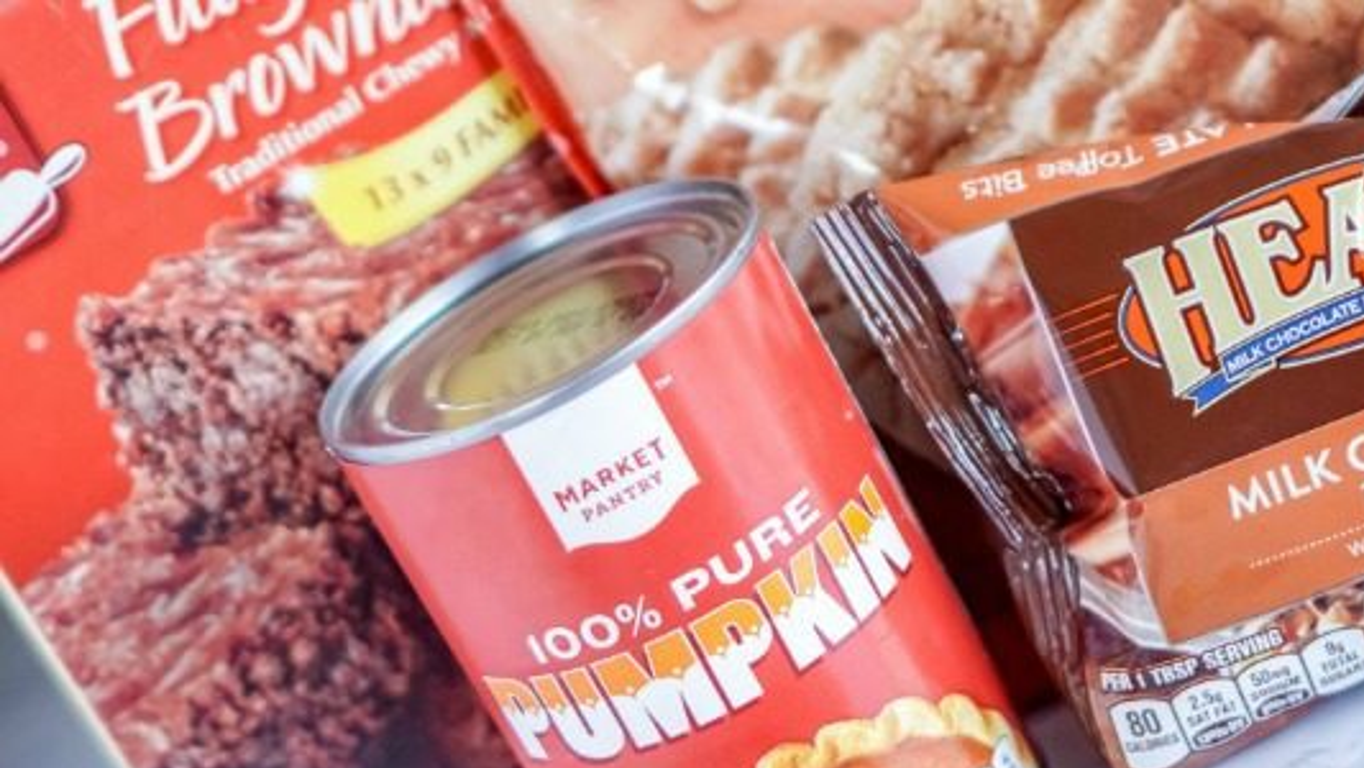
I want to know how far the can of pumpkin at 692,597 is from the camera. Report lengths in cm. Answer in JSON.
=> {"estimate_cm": 48.5}
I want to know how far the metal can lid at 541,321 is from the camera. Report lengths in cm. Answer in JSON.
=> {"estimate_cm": 51.1}
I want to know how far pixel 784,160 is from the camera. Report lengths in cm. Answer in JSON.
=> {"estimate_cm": 53.8}
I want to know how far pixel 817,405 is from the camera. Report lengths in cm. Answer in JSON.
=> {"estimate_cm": 49.6}
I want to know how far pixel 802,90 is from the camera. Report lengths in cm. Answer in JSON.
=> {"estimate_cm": 53.4}
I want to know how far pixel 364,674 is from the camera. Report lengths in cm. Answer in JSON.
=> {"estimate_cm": 53.8}
